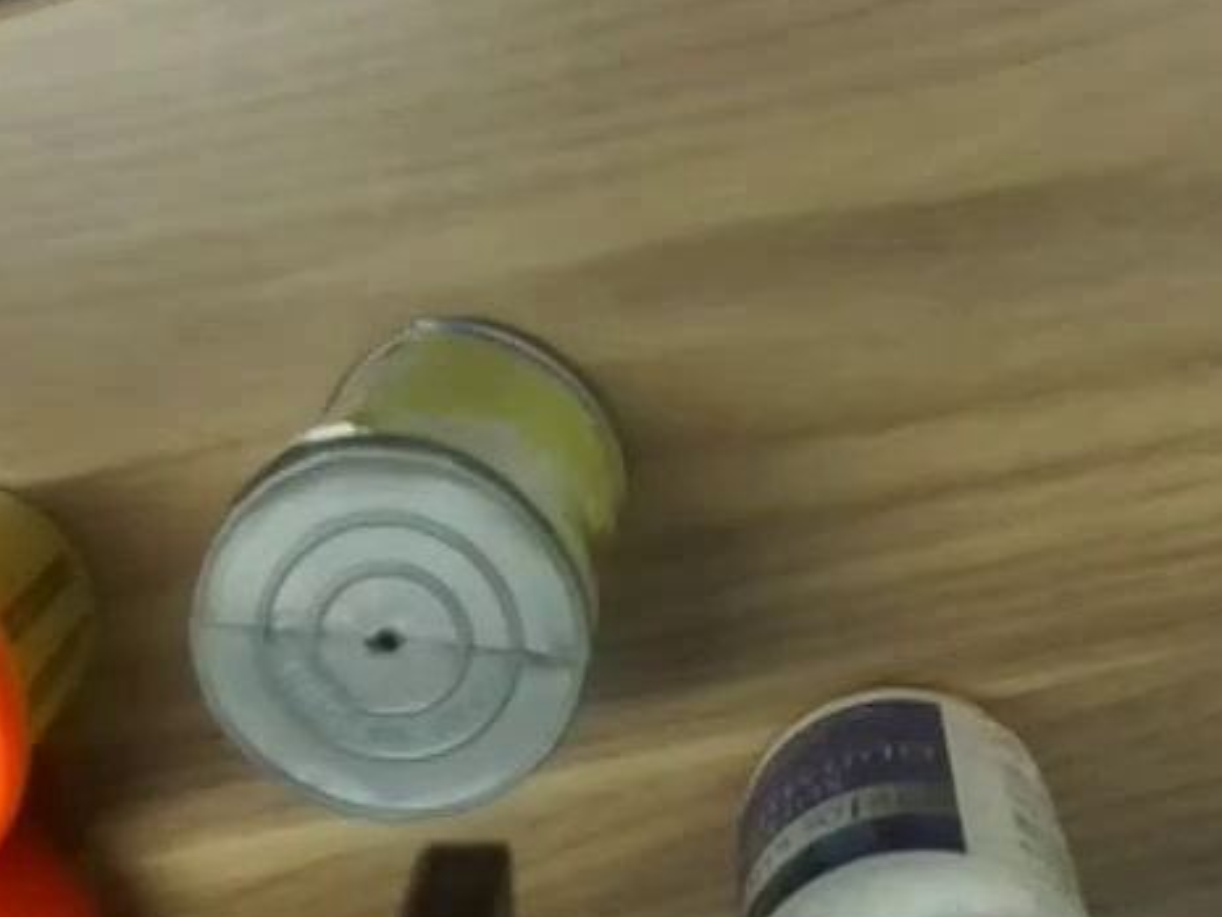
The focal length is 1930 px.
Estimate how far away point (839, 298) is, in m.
0.264
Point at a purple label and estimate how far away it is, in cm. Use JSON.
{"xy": [876, 823], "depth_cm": 24.0}
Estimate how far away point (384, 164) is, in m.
0.261
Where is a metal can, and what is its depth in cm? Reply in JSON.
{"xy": [392, 629], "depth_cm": 21.5}
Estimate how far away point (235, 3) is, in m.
0.255
